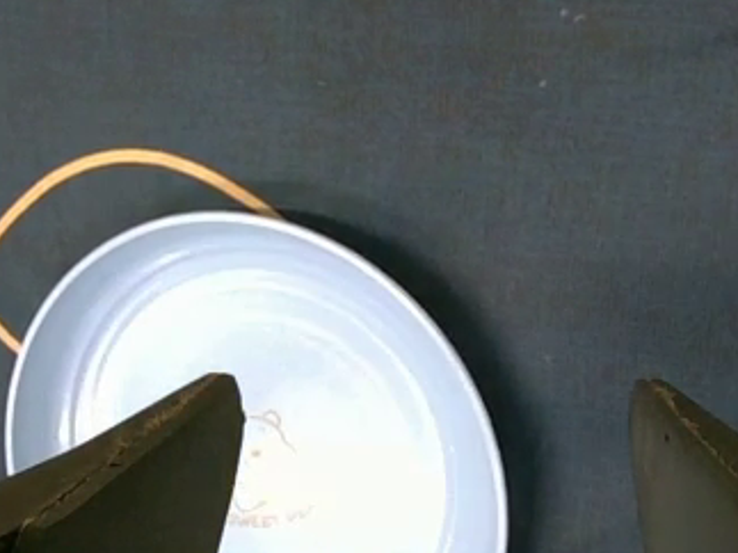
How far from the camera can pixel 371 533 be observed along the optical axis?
33.0cm

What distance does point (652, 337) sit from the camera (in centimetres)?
28.3

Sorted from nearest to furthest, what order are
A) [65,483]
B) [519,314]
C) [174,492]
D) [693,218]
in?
[65,483] < [174,492] < [693,218] < [519,314]

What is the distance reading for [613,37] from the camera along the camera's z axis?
0.896 ft

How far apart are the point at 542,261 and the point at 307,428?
0.109 metres

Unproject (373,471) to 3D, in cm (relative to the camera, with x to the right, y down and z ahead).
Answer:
(0.2, 7.1, 32.7)

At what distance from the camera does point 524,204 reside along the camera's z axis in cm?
29.2

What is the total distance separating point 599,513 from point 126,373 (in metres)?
0.187

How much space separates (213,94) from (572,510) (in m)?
0.194

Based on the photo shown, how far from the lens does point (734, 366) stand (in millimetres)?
275

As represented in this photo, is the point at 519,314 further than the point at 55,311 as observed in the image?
No

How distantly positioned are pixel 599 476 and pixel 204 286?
0.517 ft

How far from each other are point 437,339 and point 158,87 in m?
0.141

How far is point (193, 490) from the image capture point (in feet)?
0.424

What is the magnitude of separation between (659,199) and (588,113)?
1.40 inches

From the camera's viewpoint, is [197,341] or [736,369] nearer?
[736,369]

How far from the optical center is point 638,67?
27.2cm

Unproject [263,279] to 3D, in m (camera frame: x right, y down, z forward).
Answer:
(-0.037, 0.001, 0.328)

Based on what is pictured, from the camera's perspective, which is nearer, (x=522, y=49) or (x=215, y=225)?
(x=522, y=49)

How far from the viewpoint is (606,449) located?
0.296 meters

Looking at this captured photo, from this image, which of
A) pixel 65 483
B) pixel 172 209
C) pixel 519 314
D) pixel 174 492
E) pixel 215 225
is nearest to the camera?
pixel 65 483

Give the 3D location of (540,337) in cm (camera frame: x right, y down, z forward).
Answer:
(5.8, 2.0, 29.7)

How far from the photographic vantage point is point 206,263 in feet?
1.098
